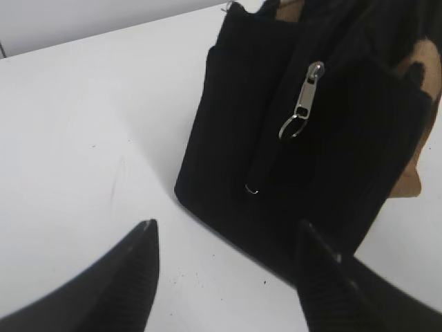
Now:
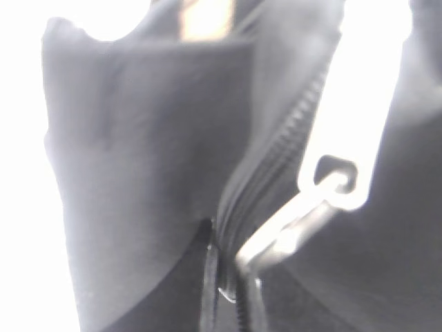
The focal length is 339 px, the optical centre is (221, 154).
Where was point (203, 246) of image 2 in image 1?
on the gripper
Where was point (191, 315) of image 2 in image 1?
on the gripper
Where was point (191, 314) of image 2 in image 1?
on the gripper
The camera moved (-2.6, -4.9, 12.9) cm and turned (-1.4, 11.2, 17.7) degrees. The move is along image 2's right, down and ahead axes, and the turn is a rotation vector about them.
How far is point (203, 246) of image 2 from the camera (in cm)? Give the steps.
Match in image 1: it moves with the camera, so can't triangulate
Depth ≈ 9.6 cm
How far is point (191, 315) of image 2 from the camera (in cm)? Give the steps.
Match in image 1: it moves with the camera, so can't triangulate
Depth ≈ 6.6 cm
